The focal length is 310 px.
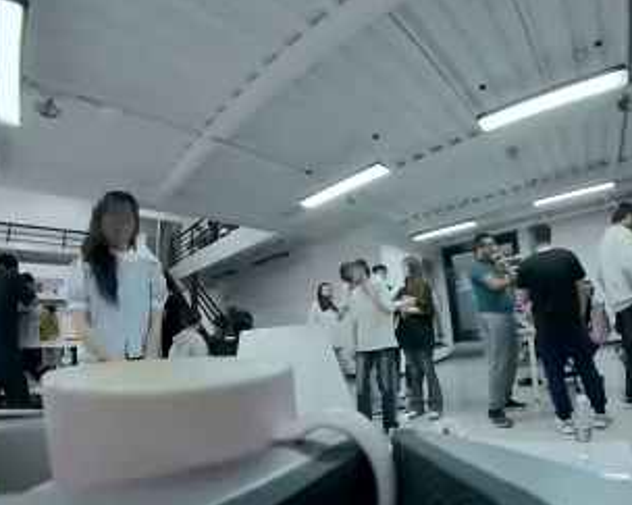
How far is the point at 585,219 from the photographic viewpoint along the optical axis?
4.389m

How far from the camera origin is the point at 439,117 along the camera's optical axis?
2935mm

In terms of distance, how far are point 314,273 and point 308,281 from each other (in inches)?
7.67

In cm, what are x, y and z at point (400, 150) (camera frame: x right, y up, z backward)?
(97.6, 123.8, -358.7)

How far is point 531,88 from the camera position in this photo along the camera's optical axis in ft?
7.730

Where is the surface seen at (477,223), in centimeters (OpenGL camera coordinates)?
(292.0, 57.3, -523.4)

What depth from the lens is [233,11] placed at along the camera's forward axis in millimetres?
1792

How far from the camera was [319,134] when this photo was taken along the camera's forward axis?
323.2 cm

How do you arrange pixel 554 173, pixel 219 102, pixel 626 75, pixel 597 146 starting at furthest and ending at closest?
pixel 554 173
pixel 597 146
pixel 219 102
pixel 626 75

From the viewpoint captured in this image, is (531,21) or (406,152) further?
(406,152)

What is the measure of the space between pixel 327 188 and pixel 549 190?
3.746 metres

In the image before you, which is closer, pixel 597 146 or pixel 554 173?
pixel 597 146

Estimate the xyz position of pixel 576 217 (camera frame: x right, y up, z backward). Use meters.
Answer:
(4.648, 0.731, -4.453)

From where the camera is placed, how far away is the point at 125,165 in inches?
137.45

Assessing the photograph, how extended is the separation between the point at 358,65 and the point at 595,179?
427.6 cm

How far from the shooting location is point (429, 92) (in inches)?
101.64

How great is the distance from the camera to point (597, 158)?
3498 mm

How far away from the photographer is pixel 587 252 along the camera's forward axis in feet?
13.832

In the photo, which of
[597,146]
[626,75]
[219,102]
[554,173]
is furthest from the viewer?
[554,173]

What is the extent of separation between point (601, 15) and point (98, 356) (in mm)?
3687

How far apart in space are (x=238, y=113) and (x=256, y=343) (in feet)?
8.399

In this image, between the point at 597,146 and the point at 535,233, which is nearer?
the point at 535,233

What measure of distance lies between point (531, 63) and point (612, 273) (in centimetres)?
192.6
